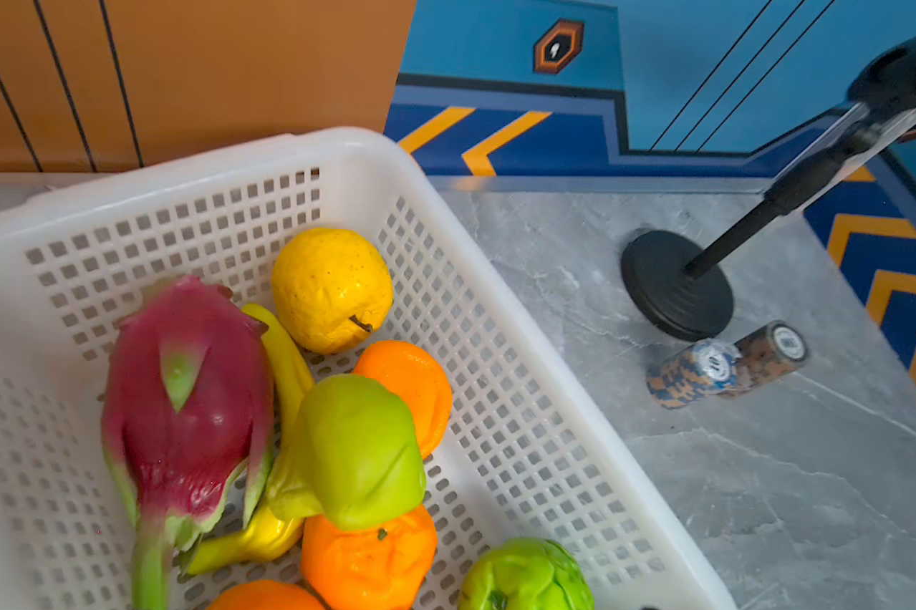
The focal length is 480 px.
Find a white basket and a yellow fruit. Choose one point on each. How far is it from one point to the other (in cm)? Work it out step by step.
White basket: pixel (12, 293), depth ~ 24.1 cm
Yellow fruit: pixel (332, 281), depth ~ 28.1 cm
Difference in the image plane ~ 15.5 cm
Depth difference = 28.1 - 24.1 = 4.0 cm
Distance = sqrt(difference in the image plane**2 + depth difference**2) = sqrt(15.5**2 + 4.0**2) = 16.0 cm
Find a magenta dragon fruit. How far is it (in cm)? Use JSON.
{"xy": [189, 385], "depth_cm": 22.0}
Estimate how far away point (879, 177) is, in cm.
58.1
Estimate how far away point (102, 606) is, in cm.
21.1
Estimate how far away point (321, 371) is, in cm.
33.2
